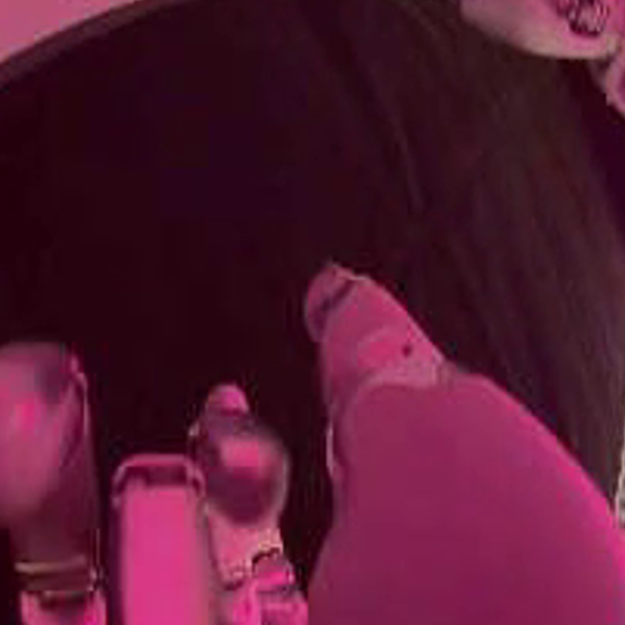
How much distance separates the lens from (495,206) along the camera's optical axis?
123.4cm

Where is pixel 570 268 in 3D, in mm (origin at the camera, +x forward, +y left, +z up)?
(1479, -996, 190)

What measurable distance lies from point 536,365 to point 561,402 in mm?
168

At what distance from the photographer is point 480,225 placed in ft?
3.796

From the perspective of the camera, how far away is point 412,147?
1065mm

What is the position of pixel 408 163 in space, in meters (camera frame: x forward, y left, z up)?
(1.039, -0.233, 0.307)

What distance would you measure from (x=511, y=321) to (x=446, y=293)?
0.930ft

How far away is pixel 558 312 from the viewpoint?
1324 mm

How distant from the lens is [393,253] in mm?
928

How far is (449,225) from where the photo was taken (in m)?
1.070

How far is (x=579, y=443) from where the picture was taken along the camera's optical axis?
1.217 m

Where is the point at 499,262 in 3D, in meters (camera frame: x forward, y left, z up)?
(1.164, -0.535, 0.137)

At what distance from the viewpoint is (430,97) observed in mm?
1183

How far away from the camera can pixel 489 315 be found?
1074 millimetres
